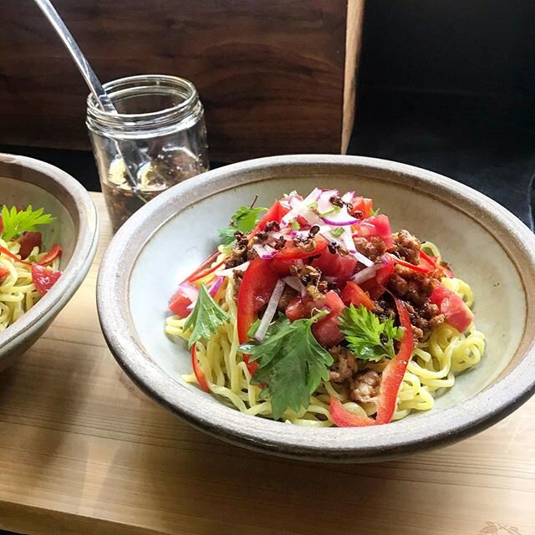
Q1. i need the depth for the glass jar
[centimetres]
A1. 59.9 centimetres

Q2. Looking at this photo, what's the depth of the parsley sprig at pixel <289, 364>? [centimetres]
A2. 44.3 centimetres

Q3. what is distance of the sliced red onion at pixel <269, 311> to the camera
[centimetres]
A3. 46.6 centimetres

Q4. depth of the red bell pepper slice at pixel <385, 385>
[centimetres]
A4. 45.0 centimetres

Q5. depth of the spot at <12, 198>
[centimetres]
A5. 56.9 centimetres

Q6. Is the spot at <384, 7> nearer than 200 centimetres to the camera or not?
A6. yes

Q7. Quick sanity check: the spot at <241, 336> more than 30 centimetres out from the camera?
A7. yes

